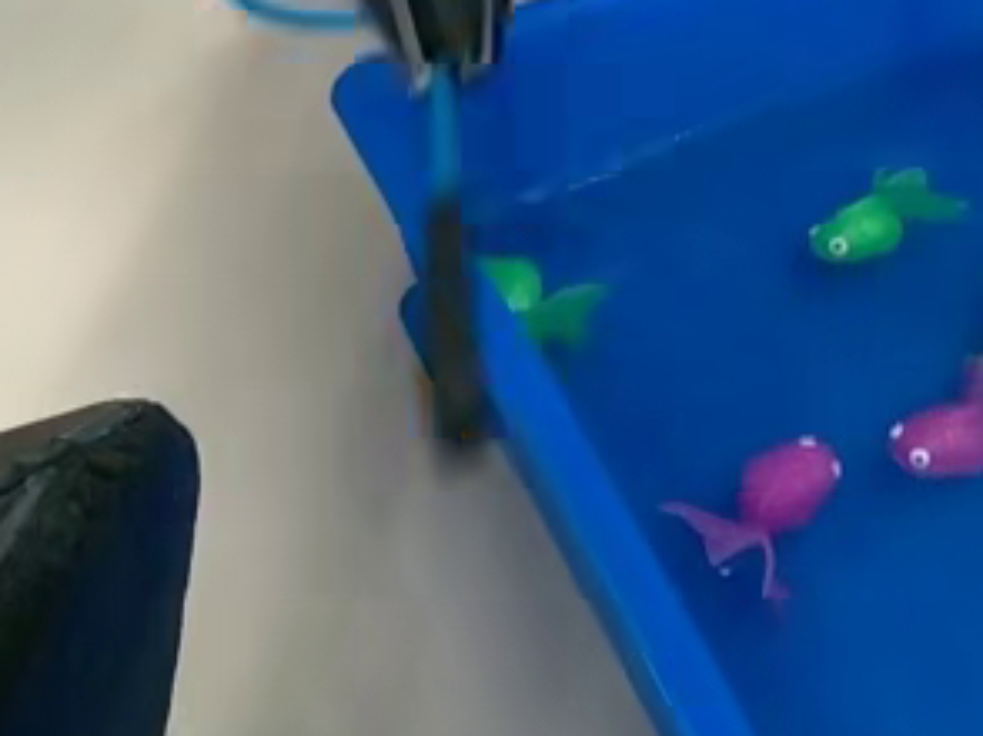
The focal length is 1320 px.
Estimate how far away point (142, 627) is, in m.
0.083
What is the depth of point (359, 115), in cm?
26.6
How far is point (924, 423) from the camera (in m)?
0.278
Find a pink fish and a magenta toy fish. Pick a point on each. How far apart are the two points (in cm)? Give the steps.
Pink fish: at (951, 439), depth: about 27.4 cm
Magenta toy fish: at (787, 480), depth: about 27.1 cm
Difference across the image: about 3.6 cm
Depth difference = 27.4 - 27.1 = 0.3 cm
Straight-line distance = sqrt(difference across the image^2 + depth difference^2) = sqrt(3.6^2 + 0.3^2) = 3.6 cm
